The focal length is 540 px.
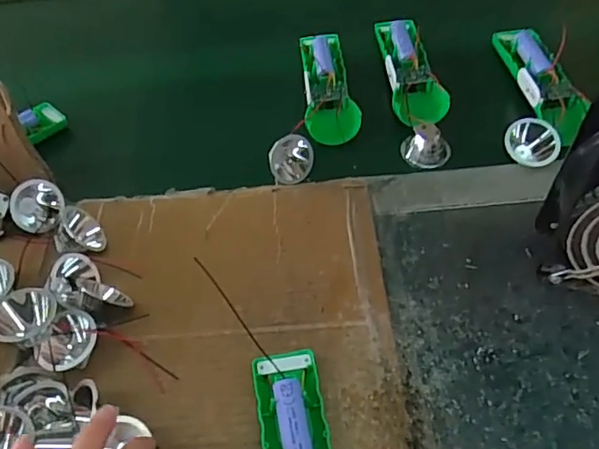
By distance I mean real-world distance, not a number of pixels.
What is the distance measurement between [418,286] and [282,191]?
13.6 cm

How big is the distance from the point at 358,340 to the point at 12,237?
11.35 inches

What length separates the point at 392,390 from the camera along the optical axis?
360mm

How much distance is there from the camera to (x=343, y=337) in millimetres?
381

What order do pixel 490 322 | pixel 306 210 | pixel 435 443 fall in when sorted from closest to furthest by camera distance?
pixel 435 443 → pixel 490 322 → pixel 306 210

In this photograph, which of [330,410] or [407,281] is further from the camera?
[407,281]

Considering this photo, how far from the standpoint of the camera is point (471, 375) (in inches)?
14.52

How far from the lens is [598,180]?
307mm

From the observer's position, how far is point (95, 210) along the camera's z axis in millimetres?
453

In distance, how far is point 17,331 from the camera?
0.345m

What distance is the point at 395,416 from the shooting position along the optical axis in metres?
0.351

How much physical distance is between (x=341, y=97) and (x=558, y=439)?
12.34 inches

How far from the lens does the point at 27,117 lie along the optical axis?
0.500m

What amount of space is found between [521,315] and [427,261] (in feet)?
0.245

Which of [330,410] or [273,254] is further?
[273,254]

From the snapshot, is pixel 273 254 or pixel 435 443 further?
pixel 273 254

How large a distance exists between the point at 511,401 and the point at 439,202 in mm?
159

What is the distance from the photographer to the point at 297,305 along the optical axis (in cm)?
39.6

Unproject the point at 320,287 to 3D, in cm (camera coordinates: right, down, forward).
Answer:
(1.5, 4.7, 40.4)

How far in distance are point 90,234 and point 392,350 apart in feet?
0.827

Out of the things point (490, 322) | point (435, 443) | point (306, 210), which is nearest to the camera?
point (435, 443)

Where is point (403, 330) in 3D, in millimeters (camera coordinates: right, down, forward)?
(74, 75, 386)

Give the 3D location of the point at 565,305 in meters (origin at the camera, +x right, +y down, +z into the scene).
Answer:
(0.186, 0.057, 0.388)
